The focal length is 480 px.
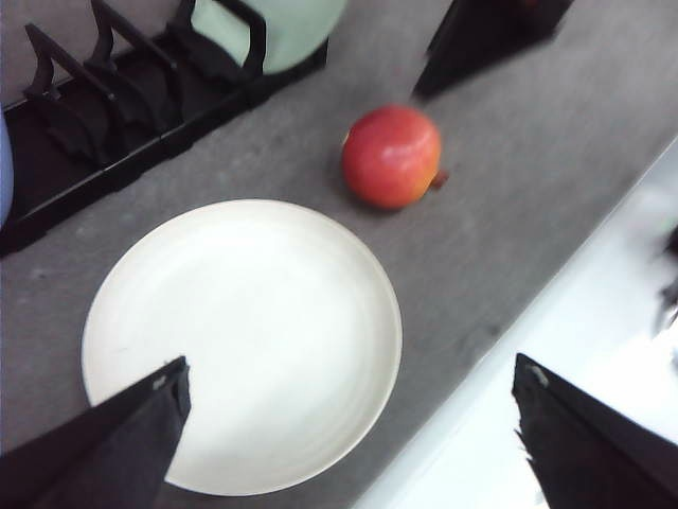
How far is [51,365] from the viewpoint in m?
0.316

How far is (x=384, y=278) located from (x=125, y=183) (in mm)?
223

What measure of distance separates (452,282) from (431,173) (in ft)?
0.296

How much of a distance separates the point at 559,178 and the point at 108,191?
40.5 centimetres

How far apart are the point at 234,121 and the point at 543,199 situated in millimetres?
297

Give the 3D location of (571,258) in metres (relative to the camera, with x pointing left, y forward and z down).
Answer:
(-0.192, 0.423, 0.004)

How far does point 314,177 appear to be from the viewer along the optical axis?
16.83 inches

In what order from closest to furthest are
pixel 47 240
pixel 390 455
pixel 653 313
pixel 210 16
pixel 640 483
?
pixel 640 483
pixel 390 455
pixel 47 240
pixel 653 313
pixel 210 16

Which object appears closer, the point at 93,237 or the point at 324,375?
the point at 324,375

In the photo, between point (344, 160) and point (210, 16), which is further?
point (210, 16)

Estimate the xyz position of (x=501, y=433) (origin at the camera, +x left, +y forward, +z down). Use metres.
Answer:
(-0.104, 0.337, 0.125)

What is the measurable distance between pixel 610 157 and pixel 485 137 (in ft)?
0.433

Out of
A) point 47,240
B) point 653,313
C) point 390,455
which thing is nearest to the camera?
point 390,455

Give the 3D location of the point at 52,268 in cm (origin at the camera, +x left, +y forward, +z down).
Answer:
(21.7, 35.0, 1.1)

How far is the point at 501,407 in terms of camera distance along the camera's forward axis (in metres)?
0.346

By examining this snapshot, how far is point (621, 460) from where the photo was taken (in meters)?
0.081

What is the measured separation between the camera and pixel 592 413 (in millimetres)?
95

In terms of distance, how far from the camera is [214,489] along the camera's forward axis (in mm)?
274

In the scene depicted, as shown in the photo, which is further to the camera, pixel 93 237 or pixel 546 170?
pixel 546 170

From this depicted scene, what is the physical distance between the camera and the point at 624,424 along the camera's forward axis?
9.1cm

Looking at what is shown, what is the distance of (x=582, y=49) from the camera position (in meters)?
0.582

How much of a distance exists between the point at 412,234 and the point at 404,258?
2.5 cm

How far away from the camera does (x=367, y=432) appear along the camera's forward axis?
0.301 m
